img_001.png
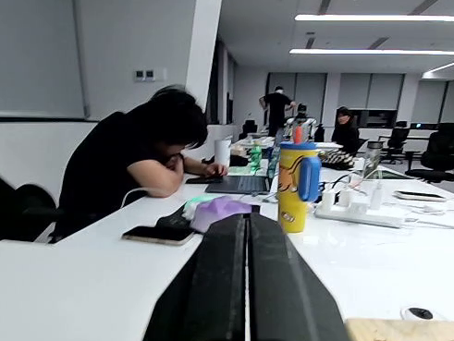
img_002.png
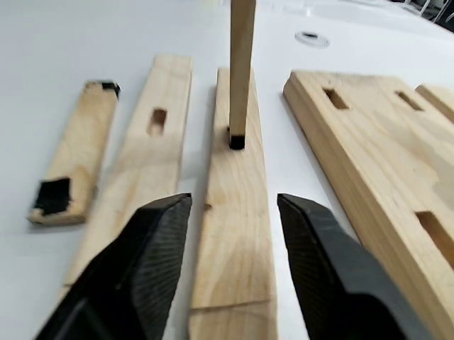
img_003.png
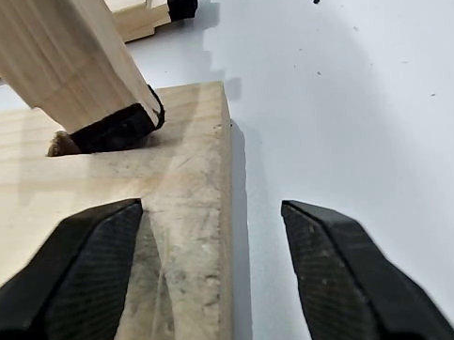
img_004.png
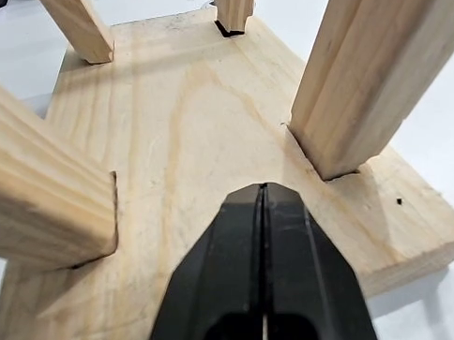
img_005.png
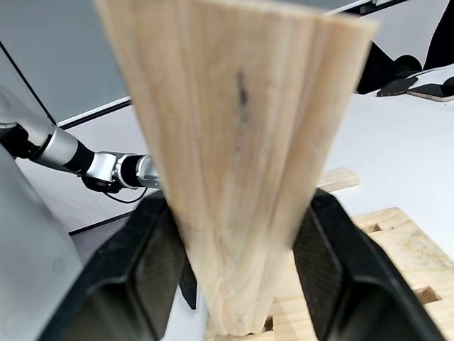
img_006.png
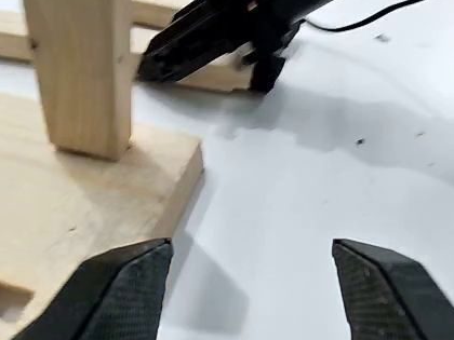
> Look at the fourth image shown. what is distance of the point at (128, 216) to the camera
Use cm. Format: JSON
{"estimate_cm": 11.0}
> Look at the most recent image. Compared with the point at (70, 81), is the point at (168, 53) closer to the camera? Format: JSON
{"estimate": false}
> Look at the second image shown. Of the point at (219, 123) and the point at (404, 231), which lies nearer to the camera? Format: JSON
{"estimate": "point at (404, 231)"}
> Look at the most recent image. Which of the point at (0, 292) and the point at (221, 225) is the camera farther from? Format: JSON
{"estimate": "point at (221, 225)"}
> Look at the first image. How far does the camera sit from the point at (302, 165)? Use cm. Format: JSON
{"estimate_cm": 60.6}
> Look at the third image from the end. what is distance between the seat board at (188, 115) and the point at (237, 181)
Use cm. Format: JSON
{"estimate_cm": 5.0}
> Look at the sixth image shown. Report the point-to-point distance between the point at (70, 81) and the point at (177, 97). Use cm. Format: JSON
{"estimate_cm": 10.4}
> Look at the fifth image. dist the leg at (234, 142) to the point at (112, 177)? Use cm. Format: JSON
{"estimate_cm": 39.4}
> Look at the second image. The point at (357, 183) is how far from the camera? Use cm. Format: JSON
{"estimate_cm": 14.1}
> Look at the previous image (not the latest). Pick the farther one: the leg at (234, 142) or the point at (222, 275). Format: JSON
{"estimate": "point at (222, 275)"}
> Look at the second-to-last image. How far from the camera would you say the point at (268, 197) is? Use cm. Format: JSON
{"estimate_cm": 6.1}
